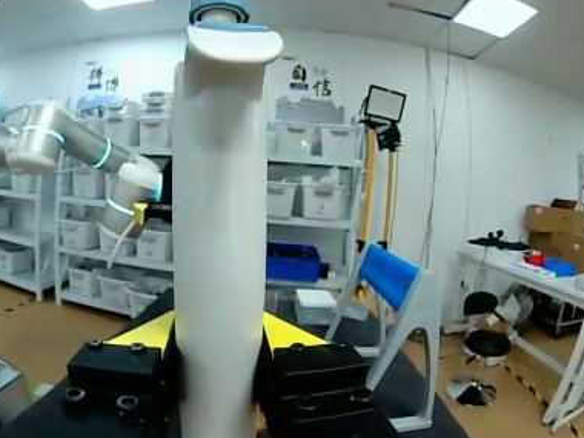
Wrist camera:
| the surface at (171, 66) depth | 2.59 metres |
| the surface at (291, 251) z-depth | 2.61 metres |
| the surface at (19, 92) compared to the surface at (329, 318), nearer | the surface at (329, 318) |
